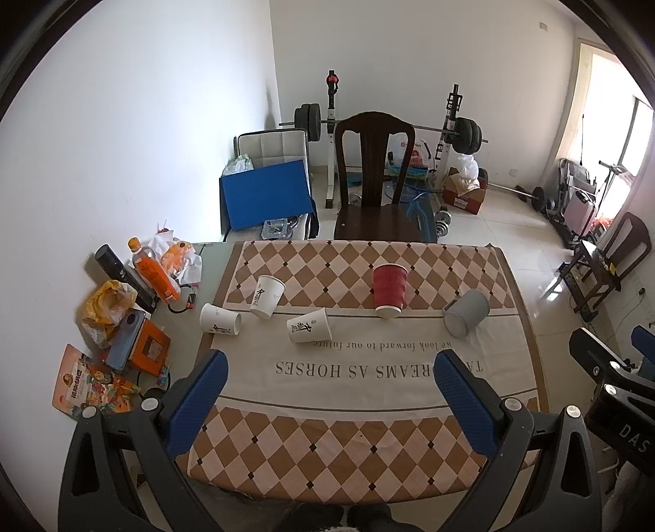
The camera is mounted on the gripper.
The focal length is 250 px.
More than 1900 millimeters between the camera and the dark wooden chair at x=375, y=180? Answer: no
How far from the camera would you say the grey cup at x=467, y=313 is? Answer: about 509 millimeters
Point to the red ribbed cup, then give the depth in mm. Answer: x=390, y=291, 574 millimeters
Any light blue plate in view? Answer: no
